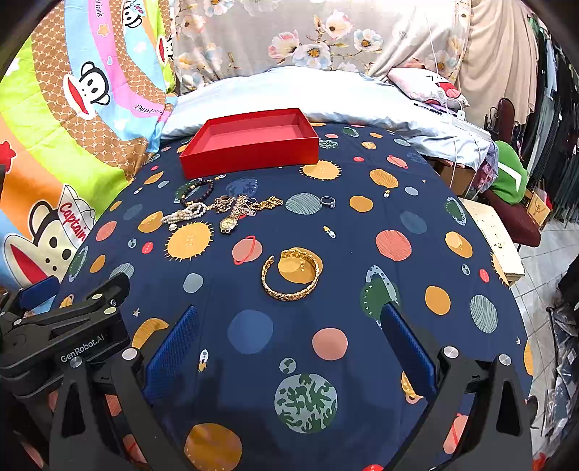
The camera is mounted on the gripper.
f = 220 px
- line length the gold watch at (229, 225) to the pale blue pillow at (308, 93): 708 millimetres
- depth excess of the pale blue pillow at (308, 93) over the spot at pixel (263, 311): 505 millimetres
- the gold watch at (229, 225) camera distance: 277 millimetres
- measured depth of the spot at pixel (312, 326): 192 millimetres
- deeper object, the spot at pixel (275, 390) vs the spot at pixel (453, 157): The spot at pixel (453, 157)
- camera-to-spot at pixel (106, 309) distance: 80 millimetres
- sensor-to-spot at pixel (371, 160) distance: 394 millimetres
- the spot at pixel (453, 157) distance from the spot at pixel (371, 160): 405 millimetres
